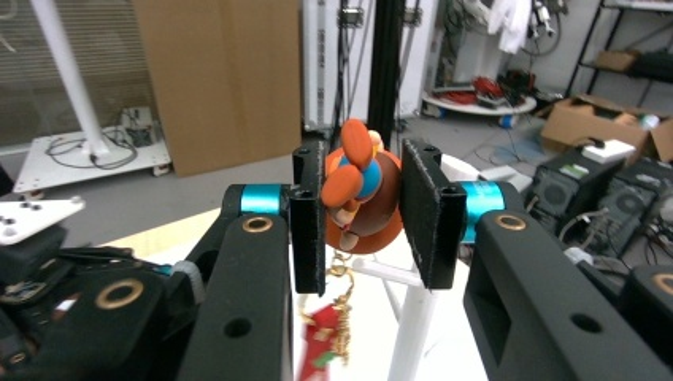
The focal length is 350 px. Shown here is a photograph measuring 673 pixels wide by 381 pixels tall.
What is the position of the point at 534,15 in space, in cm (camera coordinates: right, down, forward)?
(142.3, -126.2, 244.4)

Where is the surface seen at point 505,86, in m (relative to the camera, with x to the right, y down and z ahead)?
(1.320, -0.814, 2.657)

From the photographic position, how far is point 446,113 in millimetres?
2775

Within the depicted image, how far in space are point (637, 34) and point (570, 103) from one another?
27.67 inches

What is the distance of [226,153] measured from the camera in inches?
79.28

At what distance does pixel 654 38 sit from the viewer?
2191 millimetres

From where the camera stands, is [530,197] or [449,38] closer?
[530,197]

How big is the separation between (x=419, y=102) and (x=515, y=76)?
2.673 feet

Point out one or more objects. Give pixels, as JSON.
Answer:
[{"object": "short chain", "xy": [342, 305]}, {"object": "orange keychain charm", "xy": [362, 191]}]

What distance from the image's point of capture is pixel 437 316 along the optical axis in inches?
15.28

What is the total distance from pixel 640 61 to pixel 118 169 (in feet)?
10.33

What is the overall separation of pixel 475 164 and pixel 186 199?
1626 mm

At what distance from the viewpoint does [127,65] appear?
198.2 centimetres

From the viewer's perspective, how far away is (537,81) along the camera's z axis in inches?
110.18

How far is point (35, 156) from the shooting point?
190.6 centimetres

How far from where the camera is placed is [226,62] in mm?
1776

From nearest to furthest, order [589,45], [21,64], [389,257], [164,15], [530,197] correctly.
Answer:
[389,257], [530,197], [164,15], [21,64], [589,45]

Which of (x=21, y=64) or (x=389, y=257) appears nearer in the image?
(x=389, y=257)
